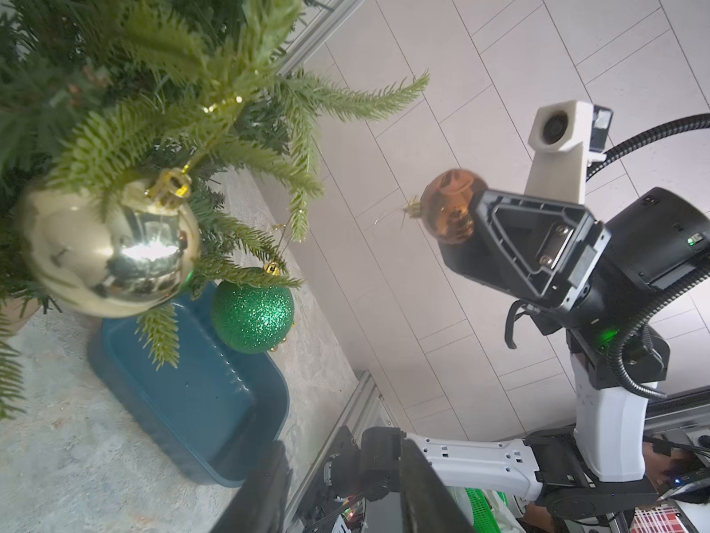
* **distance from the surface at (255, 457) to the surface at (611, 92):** 81.3 cm
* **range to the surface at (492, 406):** 73.0 cm
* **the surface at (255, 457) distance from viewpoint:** 35.5 cm
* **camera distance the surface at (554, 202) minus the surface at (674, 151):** -34.3 cm
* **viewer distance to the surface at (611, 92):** 57.0 cm
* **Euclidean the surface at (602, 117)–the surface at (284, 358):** 52.8 cm
